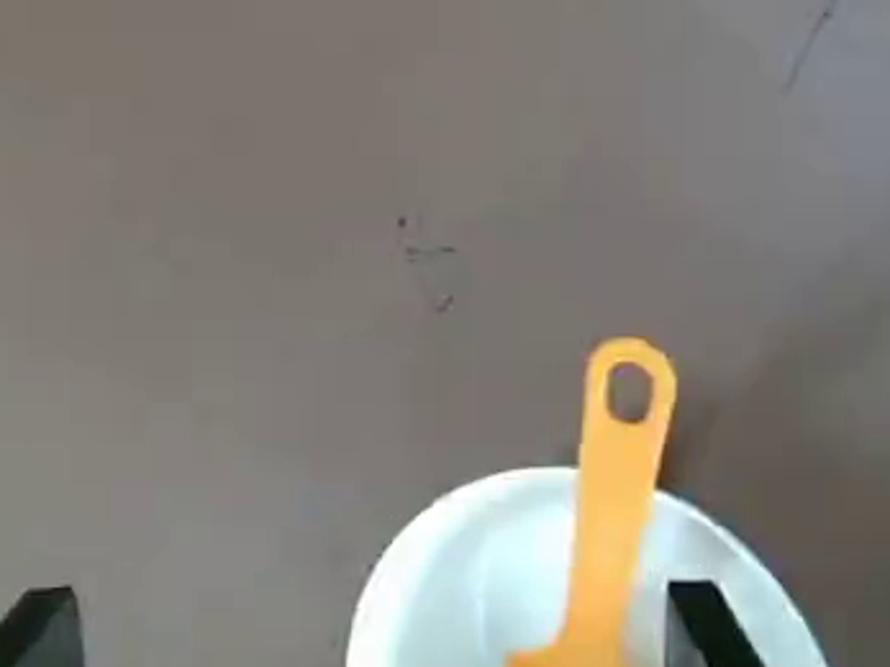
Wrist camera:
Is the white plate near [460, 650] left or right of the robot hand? I'd say right.
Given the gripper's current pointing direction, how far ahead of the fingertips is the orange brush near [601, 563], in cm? Looks like 8.3 cm.
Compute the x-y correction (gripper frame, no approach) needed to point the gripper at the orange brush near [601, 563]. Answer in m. Move the gripper 0.048 m right and 0.033 m down.
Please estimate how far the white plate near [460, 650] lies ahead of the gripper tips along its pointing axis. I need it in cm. Approx. 10.9 cm.
